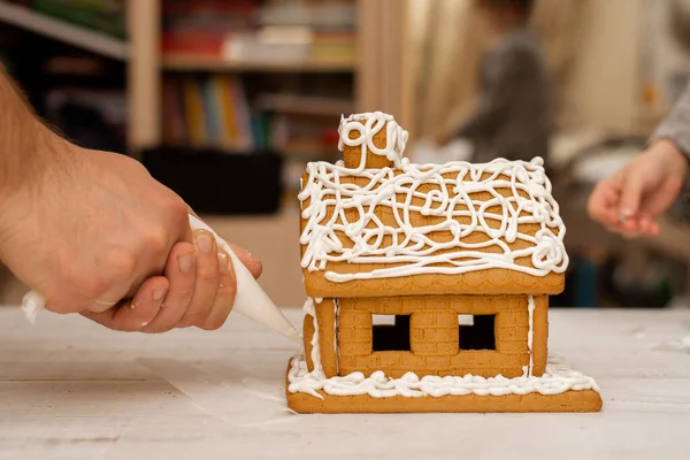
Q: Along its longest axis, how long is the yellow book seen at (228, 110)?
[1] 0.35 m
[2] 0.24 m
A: 2
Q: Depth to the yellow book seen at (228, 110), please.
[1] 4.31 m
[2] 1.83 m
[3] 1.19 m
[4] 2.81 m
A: 1
